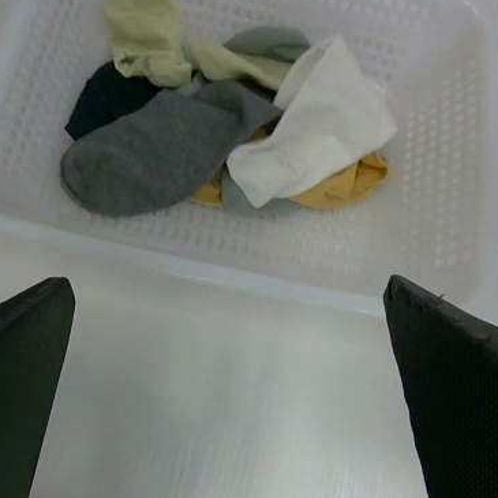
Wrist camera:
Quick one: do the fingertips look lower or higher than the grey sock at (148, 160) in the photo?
Lower

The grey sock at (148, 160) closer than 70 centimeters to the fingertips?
Yes

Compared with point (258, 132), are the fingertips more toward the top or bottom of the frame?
Bottom

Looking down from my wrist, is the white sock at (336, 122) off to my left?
No

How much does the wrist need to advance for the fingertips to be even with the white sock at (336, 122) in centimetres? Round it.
23 centimeters

